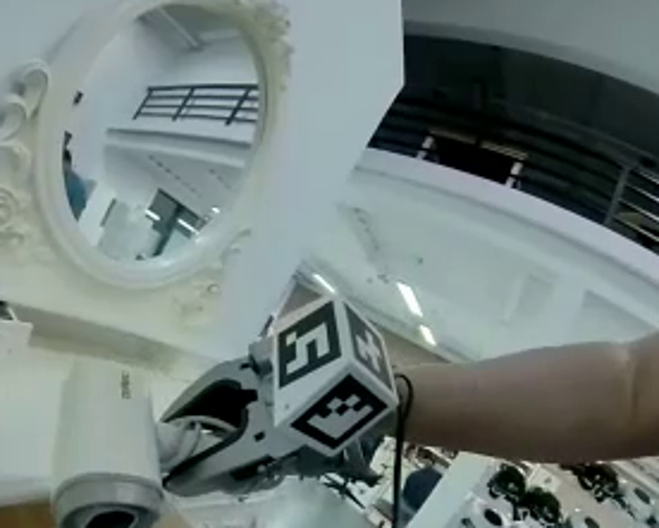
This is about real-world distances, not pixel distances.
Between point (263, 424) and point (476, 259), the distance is 145 inches.
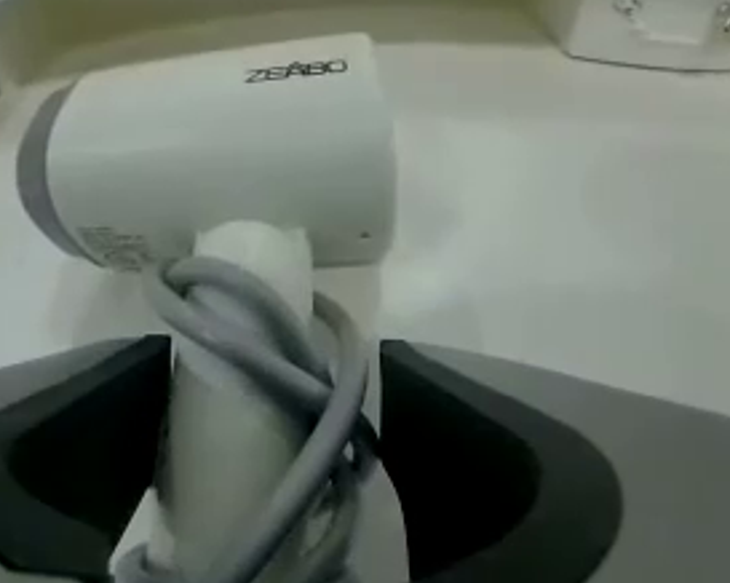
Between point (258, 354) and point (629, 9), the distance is 10 inches.
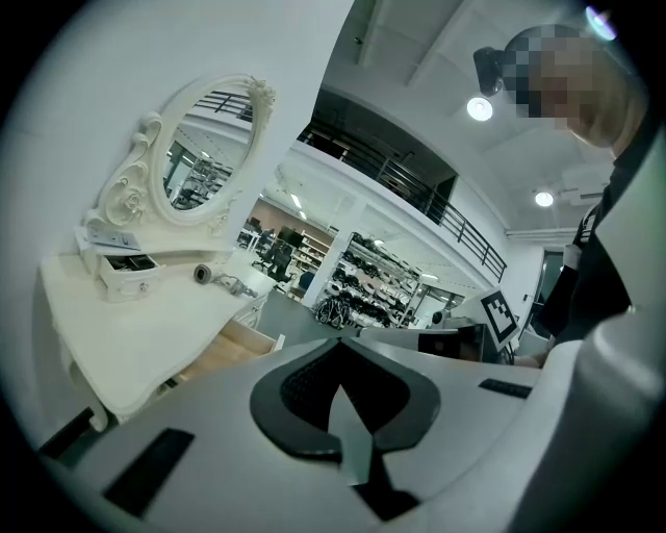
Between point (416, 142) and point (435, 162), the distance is 31 inches.
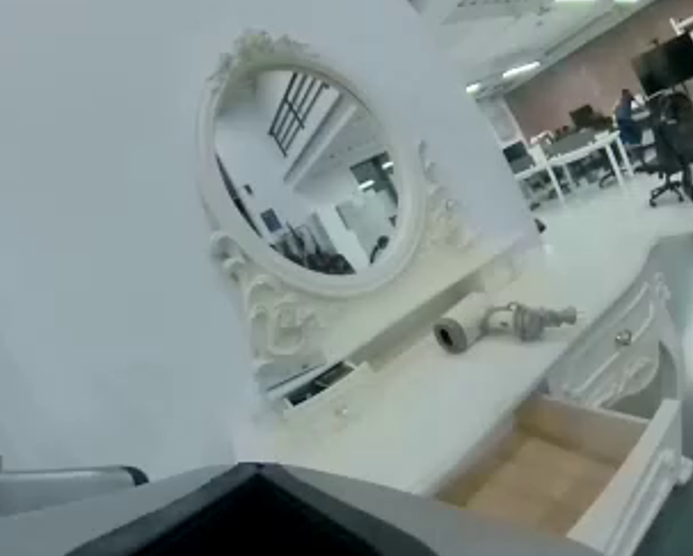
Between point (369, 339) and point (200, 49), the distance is 32 inches.
